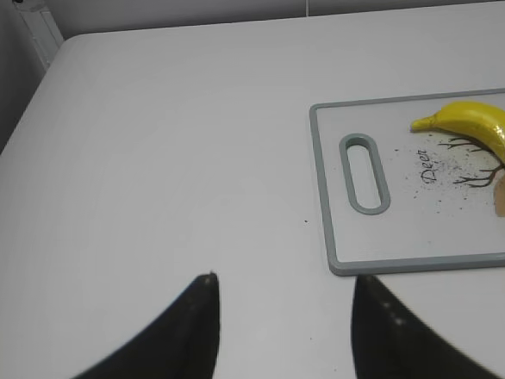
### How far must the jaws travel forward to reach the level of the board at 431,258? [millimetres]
Something like 228 millimetres.

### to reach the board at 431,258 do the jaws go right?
yes

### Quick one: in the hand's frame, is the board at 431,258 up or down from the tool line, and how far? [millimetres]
It's 110 millimetres down.

